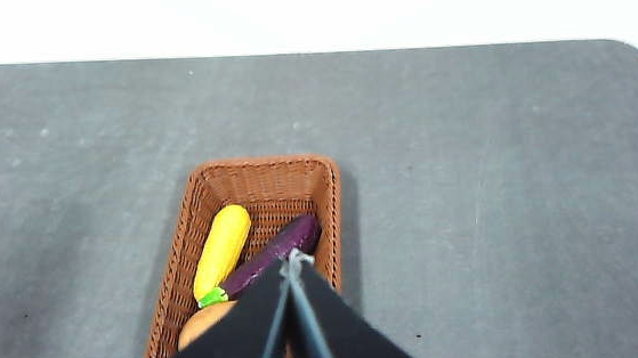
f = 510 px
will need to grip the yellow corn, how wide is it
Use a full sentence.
In reality, the yellow corn is 4.1 cm wide.

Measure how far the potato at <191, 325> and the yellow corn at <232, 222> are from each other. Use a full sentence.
The yellow corn at <232, 222> lies at a distance from the potato at <191, 325> of about 13.6 cm.

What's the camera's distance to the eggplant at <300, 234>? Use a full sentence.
The z-distance from the camera to the eggplant at <300, 234> is 58.6 cm.

